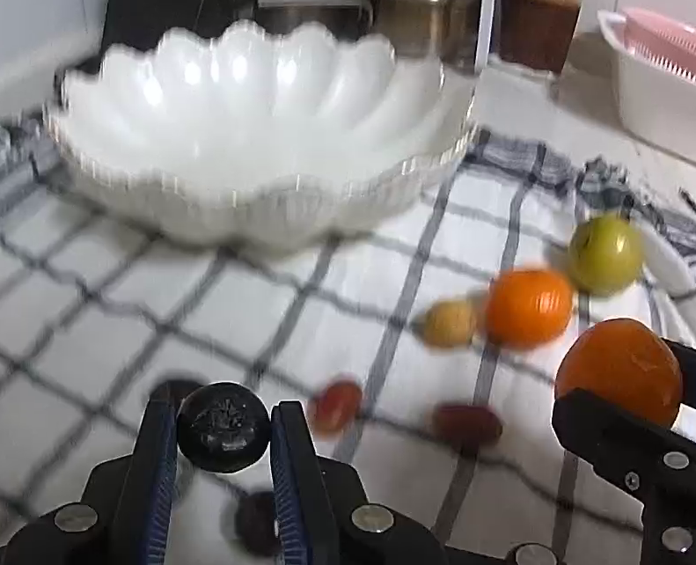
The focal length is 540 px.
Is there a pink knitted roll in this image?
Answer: no
please estimate depth for the spot at column 435, row 442
Answer: 9.0 inches
Which lies at a shorter distance from the camera: the spot at column 27, row 216 or the spot at column 115, row 563?
Answer: the spot at column 115, row 563
